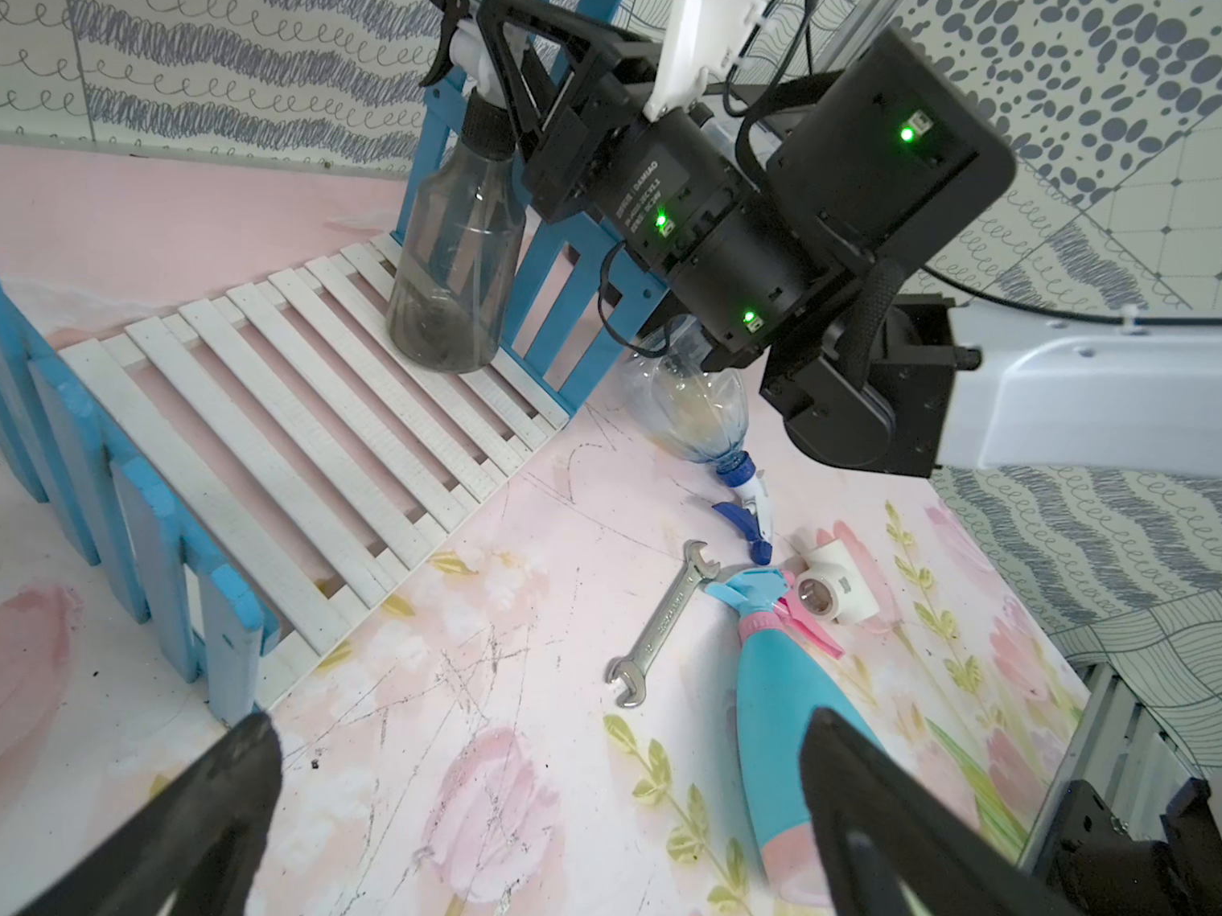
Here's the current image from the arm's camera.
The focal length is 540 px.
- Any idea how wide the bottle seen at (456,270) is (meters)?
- 0.069 meters.
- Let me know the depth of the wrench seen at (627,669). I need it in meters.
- 0.352 meters.
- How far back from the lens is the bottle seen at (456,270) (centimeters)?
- 33.1 centimeters.
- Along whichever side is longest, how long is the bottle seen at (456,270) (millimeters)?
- 158 millimeters.
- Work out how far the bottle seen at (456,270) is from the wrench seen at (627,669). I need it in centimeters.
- 26.1 centimeters.
